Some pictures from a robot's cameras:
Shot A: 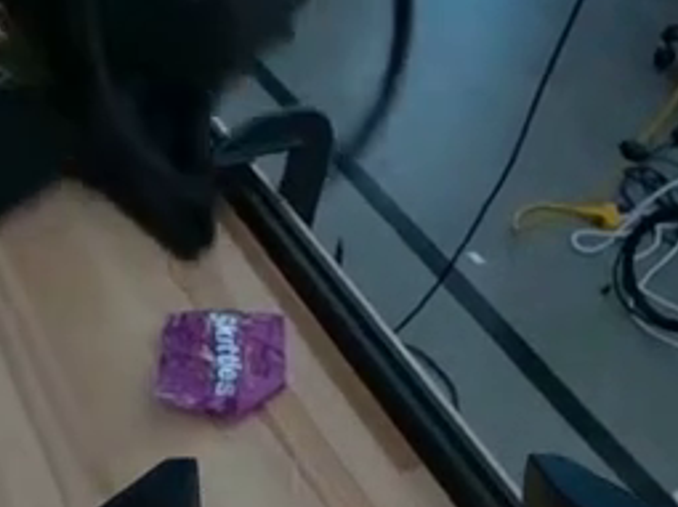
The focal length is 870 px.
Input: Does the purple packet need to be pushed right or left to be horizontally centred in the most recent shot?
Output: right
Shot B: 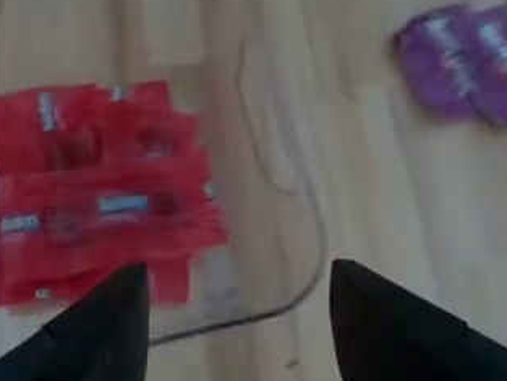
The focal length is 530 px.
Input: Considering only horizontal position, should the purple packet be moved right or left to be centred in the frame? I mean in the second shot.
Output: left
